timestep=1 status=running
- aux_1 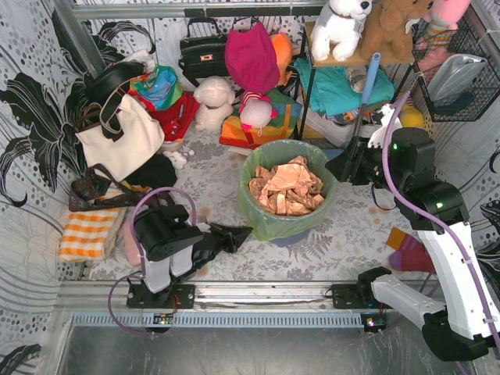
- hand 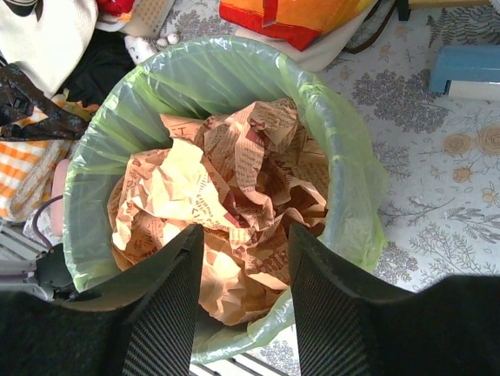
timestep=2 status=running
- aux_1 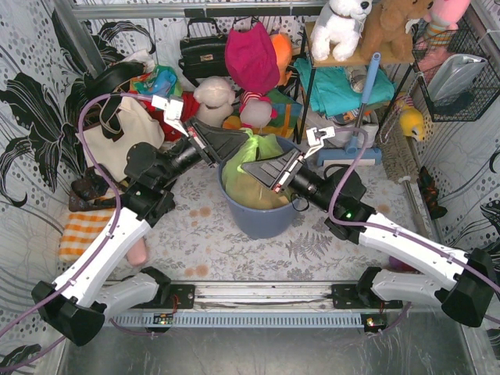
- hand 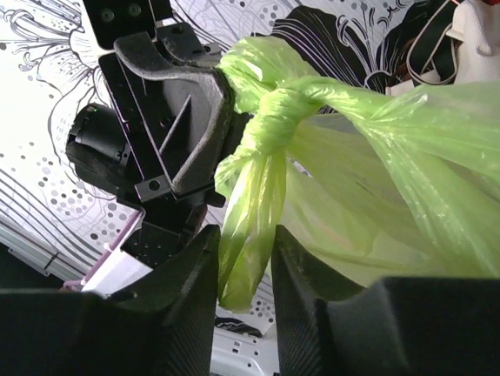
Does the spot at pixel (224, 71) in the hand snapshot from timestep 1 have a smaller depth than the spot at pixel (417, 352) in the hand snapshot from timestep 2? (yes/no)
no
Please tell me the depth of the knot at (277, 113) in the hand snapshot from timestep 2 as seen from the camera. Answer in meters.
0.131 metres
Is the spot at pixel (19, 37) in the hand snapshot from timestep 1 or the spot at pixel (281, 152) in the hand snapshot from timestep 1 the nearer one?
the spot at pixel (281, 152) in the hand snapshot from timestep 1
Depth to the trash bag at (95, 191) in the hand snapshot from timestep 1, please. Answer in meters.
0.289 metres
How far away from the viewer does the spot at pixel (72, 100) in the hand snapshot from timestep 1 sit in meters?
0.688 metres
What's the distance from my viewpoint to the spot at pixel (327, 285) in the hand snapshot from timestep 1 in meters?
0.082 metres
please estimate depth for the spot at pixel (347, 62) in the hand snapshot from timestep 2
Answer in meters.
0.728 metres
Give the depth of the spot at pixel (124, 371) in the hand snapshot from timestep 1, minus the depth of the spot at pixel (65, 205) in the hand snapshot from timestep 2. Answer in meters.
-0.663 metres
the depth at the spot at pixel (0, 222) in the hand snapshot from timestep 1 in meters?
0.816 metres
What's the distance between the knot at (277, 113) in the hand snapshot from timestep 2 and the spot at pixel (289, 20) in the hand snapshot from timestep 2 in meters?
0.642 metres
